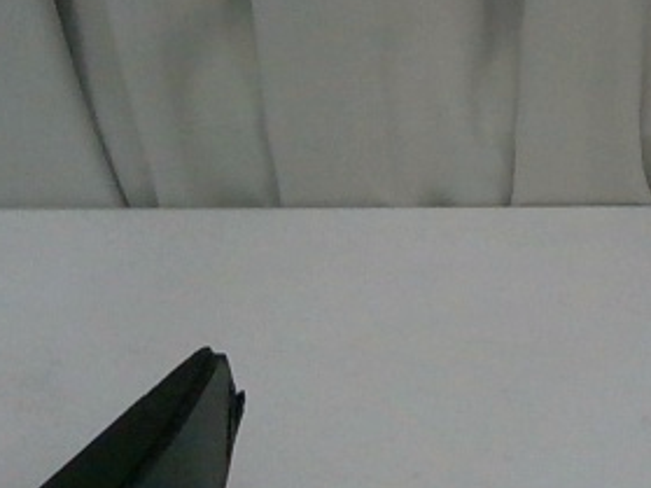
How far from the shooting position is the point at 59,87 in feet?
1.783

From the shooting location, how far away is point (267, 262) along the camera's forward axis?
1.811 ft

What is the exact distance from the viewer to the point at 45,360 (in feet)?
1.674

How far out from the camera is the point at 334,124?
530 millimetres

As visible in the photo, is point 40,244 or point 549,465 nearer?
point 549,465

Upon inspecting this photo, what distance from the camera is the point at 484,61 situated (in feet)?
1.631

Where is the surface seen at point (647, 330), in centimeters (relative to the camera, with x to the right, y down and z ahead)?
(16.6, 4.6, 46.8)

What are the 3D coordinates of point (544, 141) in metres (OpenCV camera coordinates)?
(0.126, -0.059, 0.521)

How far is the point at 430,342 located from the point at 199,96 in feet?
0.636

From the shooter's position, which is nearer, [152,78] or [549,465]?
[549,465]

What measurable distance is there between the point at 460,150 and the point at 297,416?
183mm

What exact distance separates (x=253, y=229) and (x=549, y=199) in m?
0.180

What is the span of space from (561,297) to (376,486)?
0.503 feet

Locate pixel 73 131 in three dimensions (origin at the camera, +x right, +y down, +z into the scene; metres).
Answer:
(-0.143, -0.066, 0.567)

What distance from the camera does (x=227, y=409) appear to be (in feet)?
0.352

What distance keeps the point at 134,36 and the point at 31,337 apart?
0.547 ft

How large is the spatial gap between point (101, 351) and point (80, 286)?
5.9 centimetres

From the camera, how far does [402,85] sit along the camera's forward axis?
0.511m

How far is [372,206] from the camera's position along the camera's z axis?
1.905 feet

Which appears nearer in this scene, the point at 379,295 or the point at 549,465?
the point at 549,465

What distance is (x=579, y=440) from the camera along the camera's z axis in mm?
415
